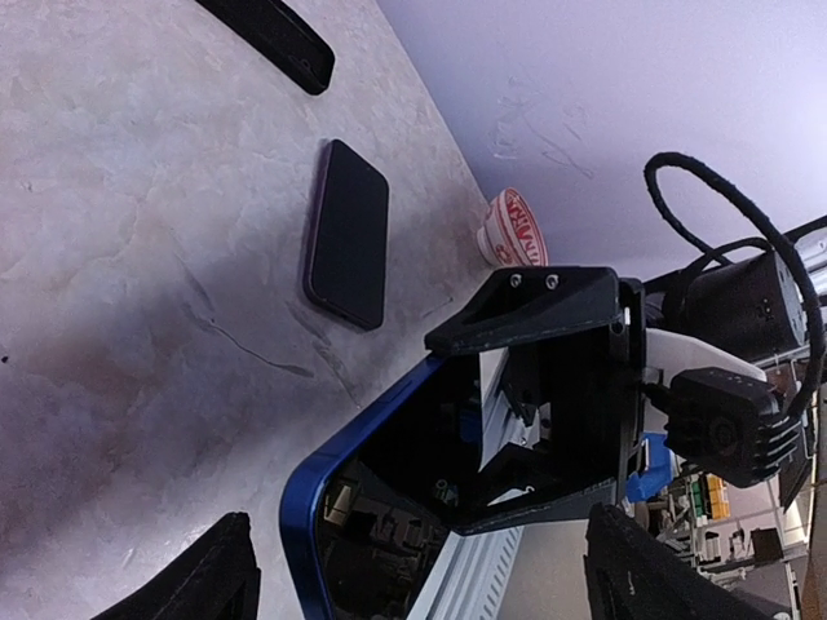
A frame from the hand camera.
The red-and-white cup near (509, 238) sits 43.6 centimetres from the gripper's fingertips.
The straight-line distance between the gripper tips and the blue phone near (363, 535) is 1.7 centimetres.
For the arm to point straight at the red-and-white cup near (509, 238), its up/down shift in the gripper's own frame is 5.9 centimetres down.
